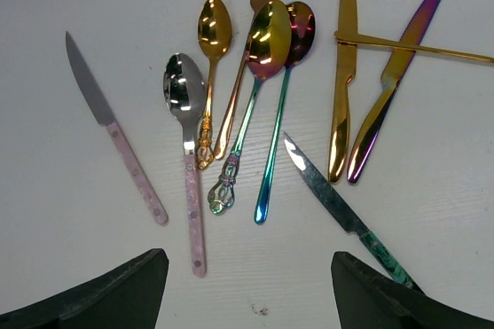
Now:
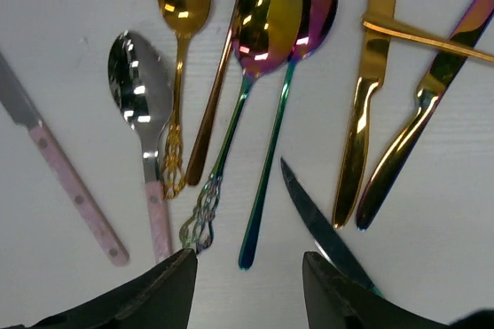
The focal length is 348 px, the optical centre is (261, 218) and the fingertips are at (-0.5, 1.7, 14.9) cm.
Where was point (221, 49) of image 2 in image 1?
[239, 64]
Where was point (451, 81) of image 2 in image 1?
[406, 68]
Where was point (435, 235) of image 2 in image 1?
[416, 185]
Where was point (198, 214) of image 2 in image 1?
[222, 180]
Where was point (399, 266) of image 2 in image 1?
[389, 213]
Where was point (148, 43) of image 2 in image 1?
[190, 59]
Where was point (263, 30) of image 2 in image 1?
[266, 43]
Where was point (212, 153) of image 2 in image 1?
[233, 135]
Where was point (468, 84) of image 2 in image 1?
[420, 70]
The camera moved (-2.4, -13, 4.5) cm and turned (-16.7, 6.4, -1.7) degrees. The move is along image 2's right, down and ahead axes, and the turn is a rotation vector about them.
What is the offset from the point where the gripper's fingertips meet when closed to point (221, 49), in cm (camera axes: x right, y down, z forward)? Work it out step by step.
Match in image 1: (239, 64)
Lens distortion: small
Corrected for the turn = (239, 64) rotated by (16.7, -6.4, 1.7) degrees = (198, -85)
Shift in y = -85 - 49 = -134 px
Pixels from centre = -85 - 218 = -303 px
Depth = (focal length · move down - pixels from centre · move ahead) / shift = (348 · (-13) - (-303) · 4.5) / (-134) = (-4524 - (-1363.5)) / (-134) = -3160.5 / (-134) = 23.6 cm
Right of the camera = (x - centre x) · depth / focal length = (221 - 261) · 23.6 / 348 = -2.7 cm
Down from the camera = (y - centre y) · depth / focal length = (49 - 218) · 23.6 / 348 = -11.5 cm
From the fingertips = (right, down, depth) - fingertips = (-2.7, -11.5, 23.6) - (-0.5, 1.7, 14.9) = (-2.2, -13.2, 8.7) cm
Would closing now pinch that exact spot? no
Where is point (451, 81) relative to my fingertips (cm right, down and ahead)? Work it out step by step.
Match in image 1: (406, 68)
Lens distortion: small
Corrected for the turn = (406, 68) rotated by (16.7, -6.4, 1.7) degrees = (391, -58)
Shift in y = -58 - 81 = -139 px
Pixels from centre = -58 - 218 = -276 px
Depth = (focal length · move down - pixels from centre · move ahead) / shift = (348 · (-13) - (-276) · 4.5) / (-139) = (-4524 - (-1242)) / (-139) = -3282 / (-139) = 23.6 cm
Right of the camera ≈ 13.1 cm
Down from the camera ≈ -9.4 cm
From the fingertips = (right, down, depth) - fingertips = (13.1, -9.4, 23.6) - (-0.5, 1.7, 14.9) = (13.6, -11.1, 8.7) cm
Would closing now pinch that exact spot? no
